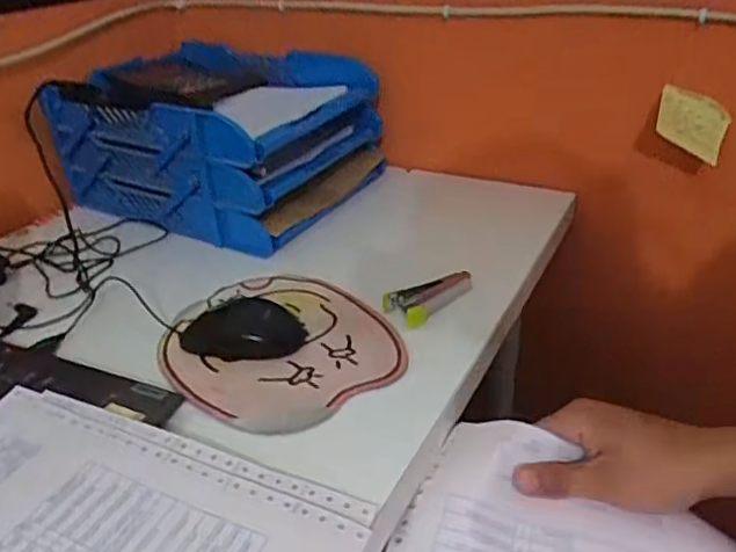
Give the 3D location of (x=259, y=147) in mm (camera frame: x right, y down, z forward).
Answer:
(-108, -127, 669)

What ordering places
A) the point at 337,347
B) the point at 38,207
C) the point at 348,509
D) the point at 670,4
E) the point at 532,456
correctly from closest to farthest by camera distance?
the point at 348,509 < the point at 532,456 < the point at 337,347 < the point at 670,4 < the point at 38,207

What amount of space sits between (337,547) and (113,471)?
6.38 inches

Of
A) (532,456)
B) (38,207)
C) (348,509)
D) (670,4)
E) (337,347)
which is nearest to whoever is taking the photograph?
(348,509)

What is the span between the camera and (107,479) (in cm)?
44.6

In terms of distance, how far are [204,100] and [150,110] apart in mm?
155

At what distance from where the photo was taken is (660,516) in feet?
1.51

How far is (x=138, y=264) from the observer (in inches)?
29.33

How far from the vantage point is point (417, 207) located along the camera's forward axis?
0.93 metres

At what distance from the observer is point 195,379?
1.828 ft

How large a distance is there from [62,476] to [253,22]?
2.404ft

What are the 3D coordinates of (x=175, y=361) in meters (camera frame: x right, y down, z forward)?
(-0.165, 0.073, 0.580)

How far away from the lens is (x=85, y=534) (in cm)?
40.7

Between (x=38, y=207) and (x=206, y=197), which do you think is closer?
(x=206, y=197)

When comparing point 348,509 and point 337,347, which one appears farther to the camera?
point 337,347

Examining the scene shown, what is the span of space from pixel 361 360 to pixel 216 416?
0.13 meters

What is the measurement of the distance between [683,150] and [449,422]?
41.6 centimetres

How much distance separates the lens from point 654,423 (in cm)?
46.9

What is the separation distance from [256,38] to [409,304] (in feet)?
1.95

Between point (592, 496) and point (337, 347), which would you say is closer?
point (592, 496)

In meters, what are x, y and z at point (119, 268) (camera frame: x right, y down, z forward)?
(-0.273, -0.008, 0.744)

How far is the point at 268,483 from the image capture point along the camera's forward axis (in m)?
0.45

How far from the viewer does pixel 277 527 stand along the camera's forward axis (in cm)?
41.4
